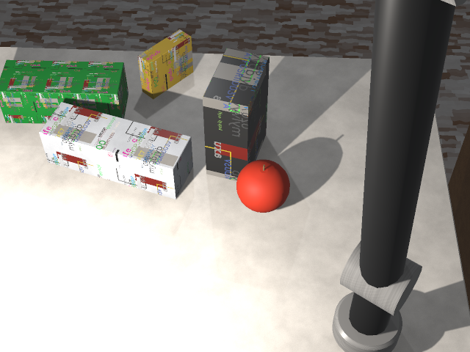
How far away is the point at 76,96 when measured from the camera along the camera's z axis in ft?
3.652

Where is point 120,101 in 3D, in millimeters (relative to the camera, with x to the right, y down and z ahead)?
(-176, -115, 1136)

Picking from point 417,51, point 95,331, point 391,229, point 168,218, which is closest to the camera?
point 417,51

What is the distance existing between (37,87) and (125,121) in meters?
0.156

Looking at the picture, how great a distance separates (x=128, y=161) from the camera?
3.397ft

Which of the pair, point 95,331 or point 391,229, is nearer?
point 391,229

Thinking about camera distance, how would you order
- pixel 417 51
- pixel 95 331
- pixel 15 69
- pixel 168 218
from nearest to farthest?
1. pixel 417 51
2. pixel 95 331
3. pixel 168 218
4. pixel 15 69

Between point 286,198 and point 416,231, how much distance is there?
0.187 m

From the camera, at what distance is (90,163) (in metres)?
1.073

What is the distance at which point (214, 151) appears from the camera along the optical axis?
1.050 m

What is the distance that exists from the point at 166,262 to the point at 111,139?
0.197 m

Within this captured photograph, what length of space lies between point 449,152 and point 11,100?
1.373 metres

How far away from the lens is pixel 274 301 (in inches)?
37.72

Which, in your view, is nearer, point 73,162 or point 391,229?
point 391,229

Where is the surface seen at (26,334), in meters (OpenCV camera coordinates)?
(-0.264, 0.201, 0.928)

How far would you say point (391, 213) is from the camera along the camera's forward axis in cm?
64.6

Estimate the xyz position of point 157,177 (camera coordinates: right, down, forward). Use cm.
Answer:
(-11.0, 0.3, 104.0)

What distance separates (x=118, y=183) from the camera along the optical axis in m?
1.085

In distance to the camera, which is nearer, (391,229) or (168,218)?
(391,229)

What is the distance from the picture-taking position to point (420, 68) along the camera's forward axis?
0.471 m

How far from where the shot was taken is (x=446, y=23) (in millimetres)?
445

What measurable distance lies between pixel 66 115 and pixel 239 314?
1.289ft

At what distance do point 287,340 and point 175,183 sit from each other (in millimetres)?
274
